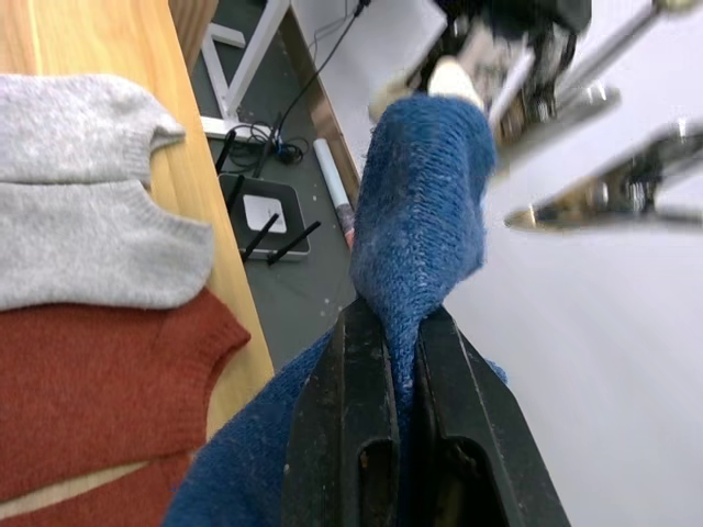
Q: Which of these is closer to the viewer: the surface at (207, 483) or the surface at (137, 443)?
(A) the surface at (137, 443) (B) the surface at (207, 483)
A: B
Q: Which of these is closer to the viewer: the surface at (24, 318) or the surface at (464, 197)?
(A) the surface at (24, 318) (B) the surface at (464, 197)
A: B
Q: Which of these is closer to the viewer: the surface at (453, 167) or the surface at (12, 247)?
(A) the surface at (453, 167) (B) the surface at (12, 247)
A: A
